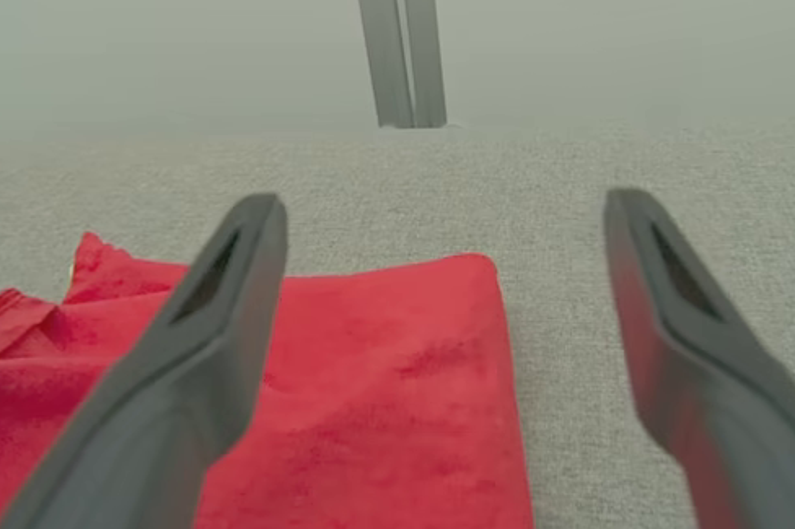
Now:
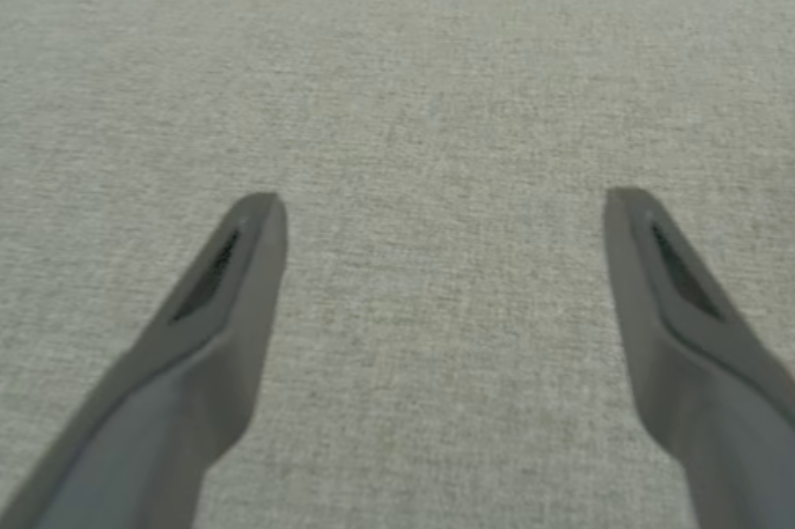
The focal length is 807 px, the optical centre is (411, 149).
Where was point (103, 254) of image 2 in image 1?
[496, 221]
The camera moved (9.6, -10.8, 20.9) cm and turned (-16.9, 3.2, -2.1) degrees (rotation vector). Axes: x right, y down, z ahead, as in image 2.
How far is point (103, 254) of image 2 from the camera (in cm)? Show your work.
Same point in image 1: (496, 221)
Lens distortion: small
Corrected for the turn = (496, 221) rotated by (16.9, -3.2, 2.1) degrees = (453, -17)
Disparity in x = 453 - 103 = 350 px
Pixels from centre = 453 - 411 = 42 px
Depth = (focal length * move right - pixels from centre * move ahead) / disparity = (807 * 9.6 - 42 * 20.9) / 350 = (7747.2 - 877.8) / 350 = 6869.4 / 350 = 19.6 cm
